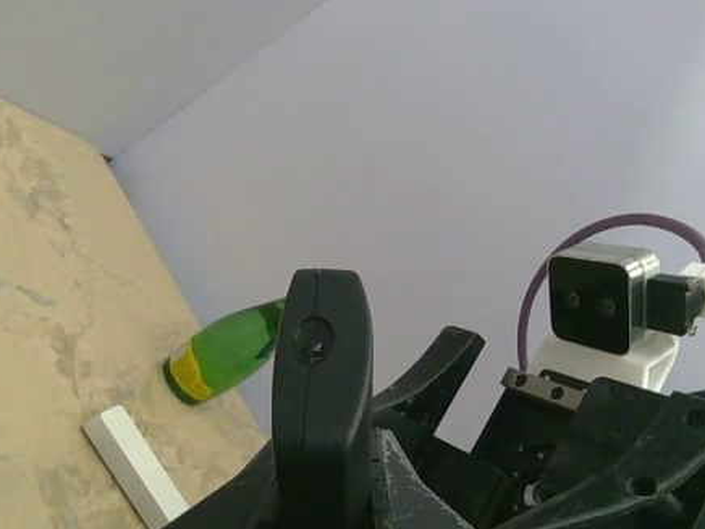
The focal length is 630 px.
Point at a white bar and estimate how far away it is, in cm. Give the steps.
Pixel: (112, 432)
Opposite edges: (115, 480), (155, 454)
Size in pixels = √((155 − 115)² + (480 − 454)²) = 48 px
Actual size ≈ 3.5 cm
Depth = focal length × actual size ÷ size in pixels = 630 × 3.5 ÷ 48 = 45.9 cm
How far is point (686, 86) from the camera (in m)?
0.75
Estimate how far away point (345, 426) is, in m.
0.08
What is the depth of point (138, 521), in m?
0.48
